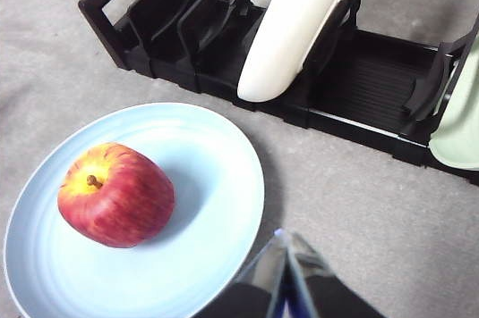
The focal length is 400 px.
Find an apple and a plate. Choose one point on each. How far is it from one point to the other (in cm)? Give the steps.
Apple: at (116, 195), depth ≈ 26.1 cm
Plate: at (190, 258), depth ≈ 29.9 cm
Gap in the image plane ≈ 6.3 cm
Depth gap = 29.9 - 26.1 = 3.8 cm
Straight-line distance = √(gap in the image plane² + depth gap²) = √(6.3² + 3.8²) = 7.4 cm
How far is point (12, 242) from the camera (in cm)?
30.6
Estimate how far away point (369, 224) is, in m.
0.301
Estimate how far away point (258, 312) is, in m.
0.083
